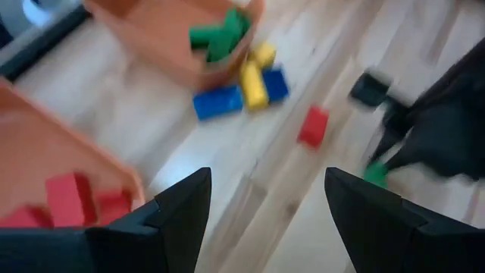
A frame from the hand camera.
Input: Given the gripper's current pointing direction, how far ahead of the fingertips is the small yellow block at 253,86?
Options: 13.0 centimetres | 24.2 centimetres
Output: 24.2 centimetres
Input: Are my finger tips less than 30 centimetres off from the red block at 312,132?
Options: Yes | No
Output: Yes
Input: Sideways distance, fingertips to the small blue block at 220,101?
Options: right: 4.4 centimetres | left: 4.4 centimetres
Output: left: 4.4 centimetres
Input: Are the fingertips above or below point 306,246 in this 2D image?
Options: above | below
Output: above
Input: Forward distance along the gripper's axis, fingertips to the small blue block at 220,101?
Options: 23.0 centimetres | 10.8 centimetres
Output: 23.0 centimetres
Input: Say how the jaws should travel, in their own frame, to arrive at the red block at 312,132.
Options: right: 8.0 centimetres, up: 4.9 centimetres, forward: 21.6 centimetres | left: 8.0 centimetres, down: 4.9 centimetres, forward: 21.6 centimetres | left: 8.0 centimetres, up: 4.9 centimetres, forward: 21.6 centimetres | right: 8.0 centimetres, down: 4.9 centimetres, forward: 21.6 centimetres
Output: right: 8.0 centimetres, down: 4.9 centimetres, forward: 21.6 centimetres
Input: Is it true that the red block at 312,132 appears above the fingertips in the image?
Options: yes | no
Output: yes
